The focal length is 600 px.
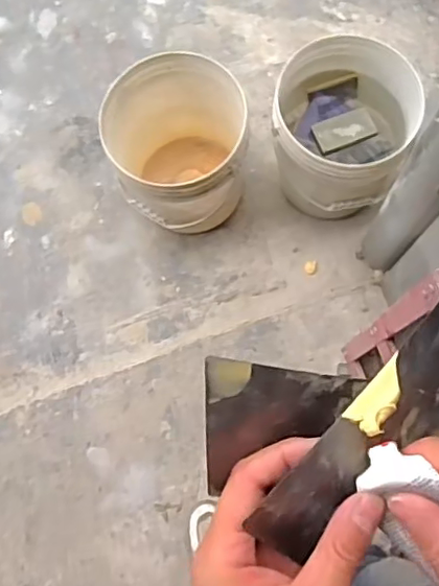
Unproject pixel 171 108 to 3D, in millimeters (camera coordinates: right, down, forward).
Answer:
(-110, -430, 1369)

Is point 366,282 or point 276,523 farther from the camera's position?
point 366,282

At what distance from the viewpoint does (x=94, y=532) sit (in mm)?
1360

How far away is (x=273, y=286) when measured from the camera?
1.477 m

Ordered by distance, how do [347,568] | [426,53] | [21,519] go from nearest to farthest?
1. [347,568]
2. [21,519]
3. [426,53]

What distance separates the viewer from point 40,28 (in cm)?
161.1

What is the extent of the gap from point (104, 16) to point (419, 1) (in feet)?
2.850

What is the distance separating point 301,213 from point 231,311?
301 mm

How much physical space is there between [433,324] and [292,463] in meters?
0.092

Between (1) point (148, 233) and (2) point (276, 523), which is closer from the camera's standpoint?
(2) point (276, 523)

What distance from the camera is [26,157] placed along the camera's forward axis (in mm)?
1561

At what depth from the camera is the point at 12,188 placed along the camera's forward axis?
155.2 cm

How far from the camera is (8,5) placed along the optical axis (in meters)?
1.621

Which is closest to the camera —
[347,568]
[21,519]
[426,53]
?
[347,568]

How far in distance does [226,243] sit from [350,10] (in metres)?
0.734

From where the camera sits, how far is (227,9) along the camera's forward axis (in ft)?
5.222

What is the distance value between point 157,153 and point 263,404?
129.6 centimetres

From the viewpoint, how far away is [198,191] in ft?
3.944

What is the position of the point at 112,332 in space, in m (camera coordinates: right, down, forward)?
(-0.256, 0.090, 1.479)

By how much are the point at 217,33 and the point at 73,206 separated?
1.989ft

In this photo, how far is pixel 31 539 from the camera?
1391mm

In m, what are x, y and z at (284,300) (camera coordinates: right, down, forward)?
(0.159, 0.014, 1.465)

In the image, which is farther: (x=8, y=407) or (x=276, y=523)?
(x=8, y=407)
